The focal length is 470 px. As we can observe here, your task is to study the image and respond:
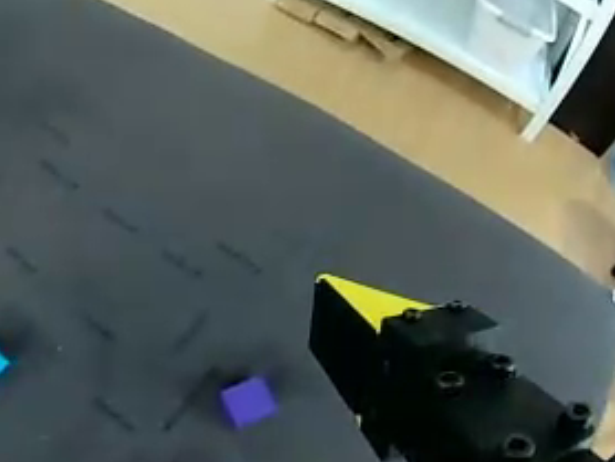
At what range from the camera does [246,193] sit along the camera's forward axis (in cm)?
41.6

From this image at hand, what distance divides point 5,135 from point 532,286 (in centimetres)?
54.8

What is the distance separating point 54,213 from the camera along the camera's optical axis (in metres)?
0.36

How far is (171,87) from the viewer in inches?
17.79

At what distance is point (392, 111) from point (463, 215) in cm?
108.6

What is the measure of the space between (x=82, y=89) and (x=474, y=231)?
1.401 feet

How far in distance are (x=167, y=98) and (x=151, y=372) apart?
27.2cm

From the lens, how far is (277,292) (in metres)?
0.38

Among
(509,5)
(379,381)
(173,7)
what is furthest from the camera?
(173,7)

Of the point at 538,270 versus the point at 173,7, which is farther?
the point at 173,7

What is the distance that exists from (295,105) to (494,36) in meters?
1.18

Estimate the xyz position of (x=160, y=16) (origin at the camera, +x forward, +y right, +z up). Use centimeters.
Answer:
(147.9, -50.5, 76.3)

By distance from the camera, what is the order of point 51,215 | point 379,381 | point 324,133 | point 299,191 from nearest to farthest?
point 379,381, point 51,215, point 299,191, point 324,133

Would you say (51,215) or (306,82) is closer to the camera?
(51,215)

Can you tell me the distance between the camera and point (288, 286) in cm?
38.6

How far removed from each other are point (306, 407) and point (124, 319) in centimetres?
15.7

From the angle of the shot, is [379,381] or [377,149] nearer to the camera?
[379,381]

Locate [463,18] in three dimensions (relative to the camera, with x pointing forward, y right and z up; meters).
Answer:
(1.506, 0.606, 0.701)

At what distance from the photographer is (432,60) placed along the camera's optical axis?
1620 mm

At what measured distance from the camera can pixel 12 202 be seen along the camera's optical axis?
358 mm

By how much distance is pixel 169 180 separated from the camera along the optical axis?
405 mm

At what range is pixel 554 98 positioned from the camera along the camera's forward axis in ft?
4.54

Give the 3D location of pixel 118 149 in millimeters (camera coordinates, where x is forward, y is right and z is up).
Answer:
(406, -175, 75)
